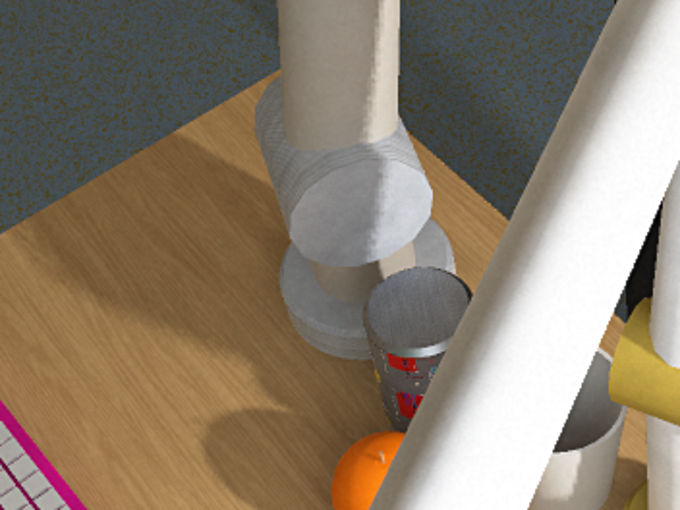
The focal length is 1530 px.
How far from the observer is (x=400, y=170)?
3.228 feet

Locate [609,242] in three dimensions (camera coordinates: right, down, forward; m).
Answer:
(0.093, -0.004, 0.529)

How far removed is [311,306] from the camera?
1104mm

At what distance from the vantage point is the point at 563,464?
36.48 inches

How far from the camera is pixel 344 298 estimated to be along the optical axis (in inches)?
43.21

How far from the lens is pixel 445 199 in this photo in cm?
119.7

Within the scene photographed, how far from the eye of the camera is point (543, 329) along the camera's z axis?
509mm

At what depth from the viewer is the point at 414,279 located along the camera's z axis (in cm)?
100.8

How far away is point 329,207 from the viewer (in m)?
0.991

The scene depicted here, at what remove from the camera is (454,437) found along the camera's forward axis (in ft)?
1.611
